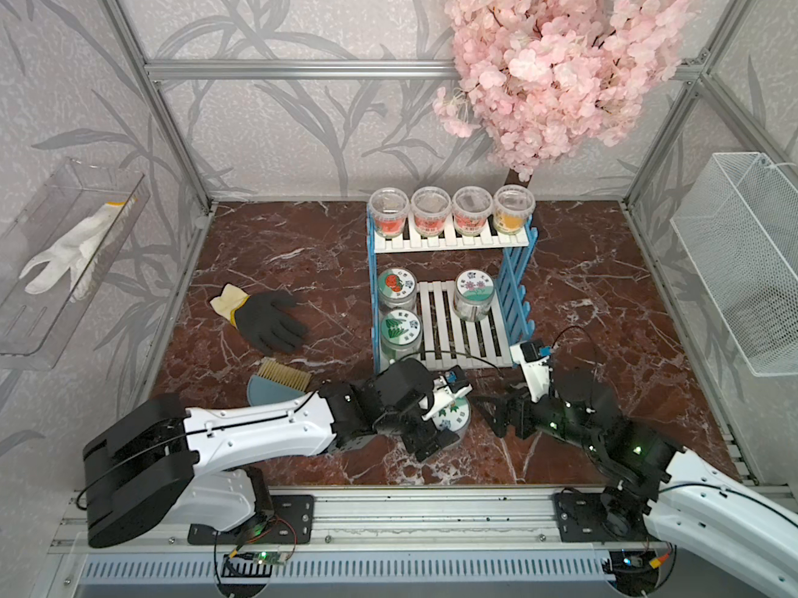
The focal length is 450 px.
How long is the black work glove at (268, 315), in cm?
23.8
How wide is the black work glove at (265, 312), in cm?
13.2
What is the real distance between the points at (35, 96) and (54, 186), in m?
0.140
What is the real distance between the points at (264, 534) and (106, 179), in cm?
71.4
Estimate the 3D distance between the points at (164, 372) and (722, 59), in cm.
132.1
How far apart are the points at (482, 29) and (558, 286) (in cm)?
59.8
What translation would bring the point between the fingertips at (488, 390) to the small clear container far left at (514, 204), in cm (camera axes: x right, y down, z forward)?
3.8, -32.6, -3.1
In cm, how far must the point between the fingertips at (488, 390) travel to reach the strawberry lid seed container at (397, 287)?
27.0
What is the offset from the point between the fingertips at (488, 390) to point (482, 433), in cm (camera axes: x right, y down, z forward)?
-0.1, 9.9, 4.9
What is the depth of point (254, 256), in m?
1.117
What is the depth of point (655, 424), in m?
0.859
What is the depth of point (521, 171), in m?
0.941
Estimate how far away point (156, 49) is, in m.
0.940
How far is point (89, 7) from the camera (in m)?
0.821
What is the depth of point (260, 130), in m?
1.102
